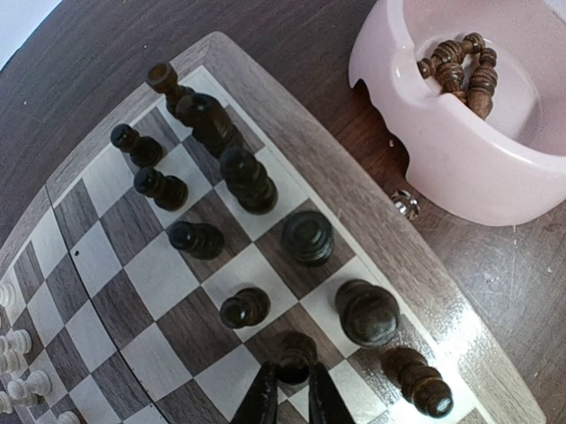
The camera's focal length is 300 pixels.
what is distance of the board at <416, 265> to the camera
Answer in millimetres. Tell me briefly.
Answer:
From the viewpoint of this photo, the board at <416, 265> is 113 mm away.
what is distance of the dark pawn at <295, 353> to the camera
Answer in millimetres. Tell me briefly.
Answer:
From the viewpoint of this photo, the dark pawn at <295, 353> is 94 mm away.
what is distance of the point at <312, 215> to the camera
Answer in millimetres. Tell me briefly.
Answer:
From the viewpoint of this photo, the point at <312, 215> is 75 mm away.
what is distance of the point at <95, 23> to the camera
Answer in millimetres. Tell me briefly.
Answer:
From the viewpoint of this photo, the point at <95, 23> is 203 mm away.
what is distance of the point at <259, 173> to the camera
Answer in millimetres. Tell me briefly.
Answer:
From the viewpoint of this photo, the point at <259, 173> is 95 mm away.
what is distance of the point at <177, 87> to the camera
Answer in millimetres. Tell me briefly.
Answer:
From the viewpoint of this photo, the point at <177, 87> is 119 mm away.
